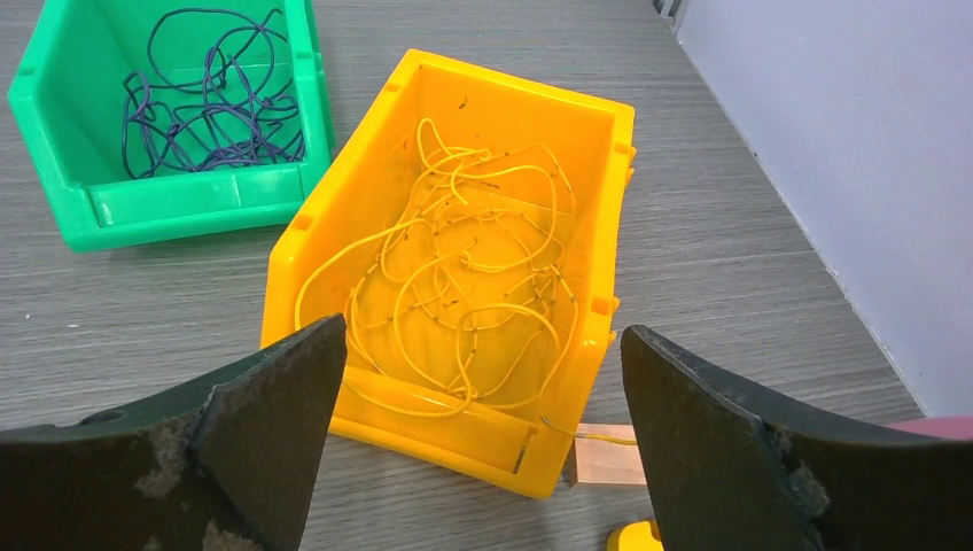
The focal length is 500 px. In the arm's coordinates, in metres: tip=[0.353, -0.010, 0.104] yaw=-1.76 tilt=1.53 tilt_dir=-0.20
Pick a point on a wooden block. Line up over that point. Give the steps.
Wooden block: pixel (602, 462)
Spot straight below the gripper: (468, 396)
Error right in the picture ≈ 0.060 m
Error up in the picture ≈ -0.012 m
Picture right, in the arm's axes = (cos(yaw), sin(yaw)) = (cos(-1.76), sin(-1.76)) = (-0.188, -0.982)
Picture up, in the arm's axes = (-sin(yaw), cos(yaw)) = (0.982, -0.188)
Move = error right × picture right + error up × picture up = 0.060 × (-0.188, -0.982) + (-0.012) × (0.982, -0.188) = (-0.023, -0.057) m
Goal = tip + move = (0.353, -0.010) + (-0.023, -0.057) = (0.330, -0.067) m
Distance to move = √((-0.023)² + (-0.057)²) = 0.061 m
Lined up before the move (within 0.02 m)? 0.061 ≥ 0.02, so no
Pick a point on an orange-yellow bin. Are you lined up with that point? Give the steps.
Orange-yellow bin: pixel (495, 111)
Spot straight below the gripper: (468, 396)
Error right in the picture ≈ 0.009 m
Error up in the picture ≈ 0.145 m
Picture right, in the arm's axes = (cos(yaw), sin(yaw)) = (cos(-1.76), sin(-1.76)) = (-0.188, -0.982)
Picture up, in the arm's axes = (-sin(yaw), cos(yaw)) = (0.982, -0.188)
Move = error right × picture right + error up × picture up = 0.009 × (-0.188, -0.982) + 0.145 × (0.982, -0.188) = (0.141, -0.036) m
Goal = tip + move = (0.353, -0.010) + (0.141, -0.036) = (0.494, -0.046) m
Distance to move = √(0.141² + (-0.036)²) = 0.146 m
Lined up (within 0.02 m)? 0.146 ≥ 0.02, so no
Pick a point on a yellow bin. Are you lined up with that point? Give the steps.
Yellow bin: pixel (448, 243)
Spot straight below the gripper: (468, 396)
Error right in the picture ≈ -0.012 m
Error up in the picture ≈ 0.107 m
Picture right, in the arm's axes = (cos(yaw), sin(yaw)) = (cos(-1.76), sin(-1.76)) = (-0.188, -0.982)
Picture up, in the arm's axes = (-sin(yaw), cos(yaw)) = (0.982, -0.188)
Move = error right × picture right + error up × picture up = -0.012 × (-0.188, -0.982) + 0.107 × (0.982, -0.188) = (0.107, -0.008) m
Goal = tip + move = (0.353, -0.010) + (0.107, -0.008) = (0.460, -0.018) m
Distance to move = √(0.107² + (-0.008)²) = 0.107 m
Lined up (within 0.02 m)? 0.107 ≥ 0.02, so no
